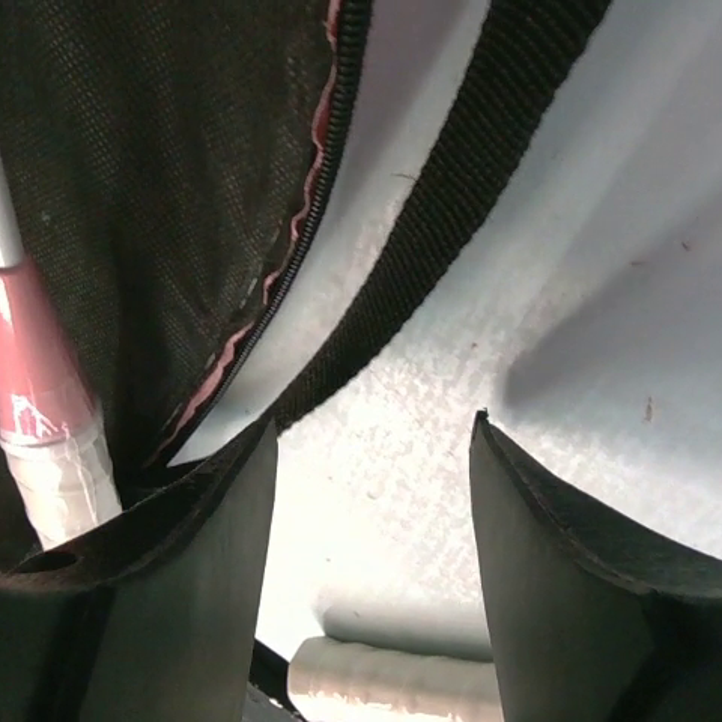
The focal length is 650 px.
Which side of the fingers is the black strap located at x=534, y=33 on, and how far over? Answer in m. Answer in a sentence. The side-to-side move that centers the gripper on the black strap located at x=534, y=33 is 0.027 metres to the right.
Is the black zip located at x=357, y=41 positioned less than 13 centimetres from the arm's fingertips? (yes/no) yes
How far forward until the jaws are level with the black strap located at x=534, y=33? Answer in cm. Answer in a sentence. Along the gripper's pointing direction, the black strap located at x=534, y=33 lies ahead of the fingertips by 2.5 centimetres.
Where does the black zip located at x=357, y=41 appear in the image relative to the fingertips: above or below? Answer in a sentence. In the image, the black zip located at x=357, y=41 is above the fingertips.
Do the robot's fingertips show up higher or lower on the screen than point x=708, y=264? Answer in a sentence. In the camera image, the robot's fingertips appear lower than point x=708, y=264.
